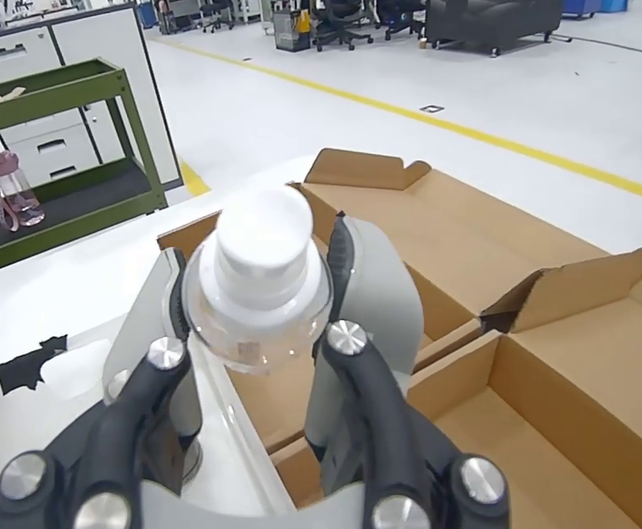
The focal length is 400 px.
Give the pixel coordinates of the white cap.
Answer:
(264, 234)

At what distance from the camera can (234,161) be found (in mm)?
2178

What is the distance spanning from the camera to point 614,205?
1608 millimetres

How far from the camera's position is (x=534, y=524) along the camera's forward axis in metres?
0.293

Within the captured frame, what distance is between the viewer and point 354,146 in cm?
218.7

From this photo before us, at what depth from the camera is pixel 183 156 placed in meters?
2.297

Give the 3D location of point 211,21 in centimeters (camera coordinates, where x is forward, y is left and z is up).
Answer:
(538.6, 157.9, 349.8)

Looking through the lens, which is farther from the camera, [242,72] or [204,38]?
[204,38]

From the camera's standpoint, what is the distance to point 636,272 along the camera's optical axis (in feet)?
1.418

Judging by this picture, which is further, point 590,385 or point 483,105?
point 483,105

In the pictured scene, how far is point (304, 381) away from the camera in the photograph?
1.287ft

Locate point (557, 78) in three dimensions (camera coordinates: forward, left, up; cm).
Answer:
(282.4, -162.6, 128.7)

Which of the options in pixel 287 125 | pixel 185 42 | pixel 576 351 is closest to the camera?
pixel 576 351

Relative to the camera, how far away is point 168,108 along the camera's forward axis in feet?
9.932

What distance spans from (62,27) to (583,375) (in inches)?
77.26

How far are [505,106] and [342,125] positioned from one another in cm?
99.7

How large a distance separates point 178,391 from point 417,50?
420.1 cm

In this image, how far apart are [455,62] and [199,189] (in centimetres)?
253.7
